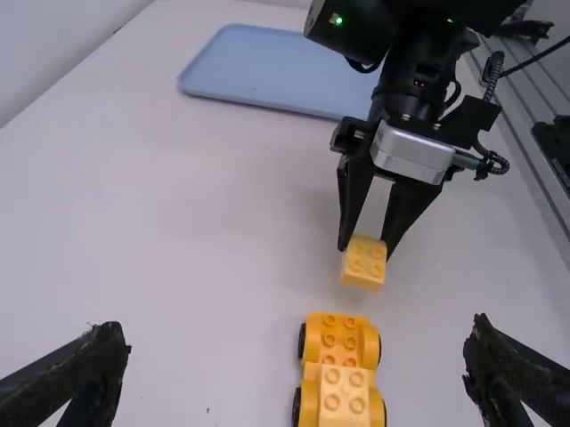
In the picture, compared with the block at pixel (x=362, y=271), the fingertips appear lower.
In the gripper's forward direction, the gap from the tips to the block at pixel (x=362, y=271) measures 154mm.
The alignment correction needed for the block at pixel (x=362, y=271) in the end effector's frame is 54mm to the right and 84mm down.
